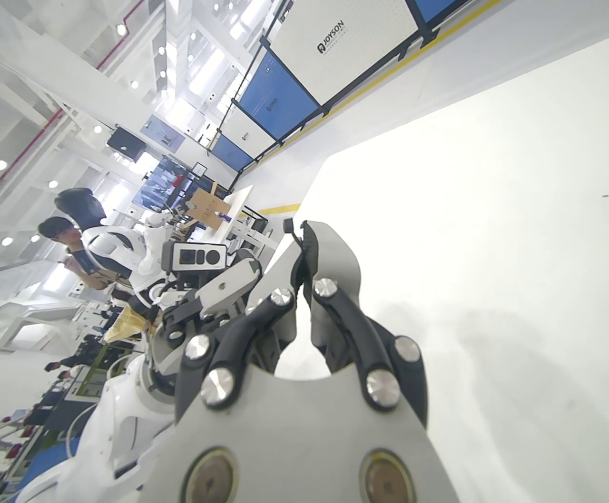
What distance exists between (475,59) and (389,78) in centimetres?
98.9

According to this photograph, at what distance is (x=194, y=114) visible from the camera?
486.0 centimetres

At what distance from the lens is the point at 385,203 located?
1.316ft

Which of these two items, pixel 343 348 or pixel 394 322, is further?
pixel 394 322

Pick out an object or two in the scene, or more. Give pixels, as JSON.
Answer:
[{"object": "black zip tie", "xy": [288, 225]}]

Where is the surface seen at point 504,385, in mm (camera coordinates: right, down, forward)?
(162, 130, 185)

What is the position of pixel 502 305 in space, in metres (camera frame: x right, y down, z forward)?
(0.183, 0.069, 0.211)

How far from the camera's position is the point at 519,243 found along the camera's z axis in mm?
225

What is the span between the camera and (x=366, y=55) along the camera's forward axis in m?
2.466

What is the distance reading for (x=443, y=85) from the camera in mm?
1641

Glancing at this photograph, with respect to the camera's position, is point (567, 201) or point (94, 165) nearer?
point (567, 201)

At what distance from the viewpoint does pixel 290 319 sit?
88 millimetres

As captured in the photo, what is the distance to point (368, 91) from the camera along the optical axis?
2553 millimetres

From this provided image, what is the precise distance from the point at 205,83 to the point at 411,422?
6.314 metres

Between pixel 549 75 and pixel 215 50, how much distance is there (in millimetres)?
6007

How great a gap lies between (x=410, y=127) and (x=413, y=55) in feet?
8.122

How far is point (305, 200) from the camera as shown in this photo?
27.03 inches

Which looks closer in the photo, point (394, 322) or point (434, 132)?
point (394, 322)
